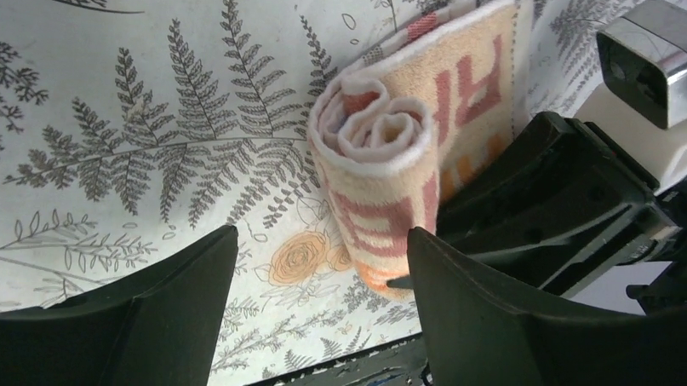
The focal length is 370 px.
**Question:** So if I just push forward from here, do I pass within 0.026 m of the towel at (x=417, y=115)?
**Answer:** No.

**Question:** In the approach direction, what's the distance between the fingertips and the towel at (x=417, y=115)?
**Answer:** Approximately 1.5 in.

